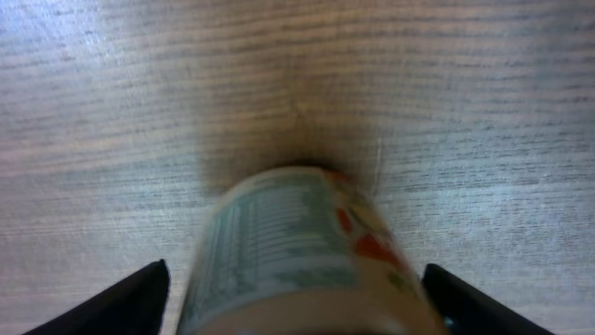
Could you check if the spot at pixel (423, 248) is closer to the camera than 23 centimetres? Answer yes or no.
yes

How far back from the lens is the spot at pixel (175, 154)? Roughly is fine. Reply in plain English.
The spot at pixel (175, 154) is at a depth of 10 centimetres.

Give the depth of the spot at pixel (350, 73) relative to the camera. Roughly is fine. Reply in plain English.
The spot at pixel (350, 73) sits 9 centimetres from the camera.

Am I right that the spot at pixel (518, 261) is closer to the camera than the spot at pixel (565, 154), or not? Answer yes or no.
no

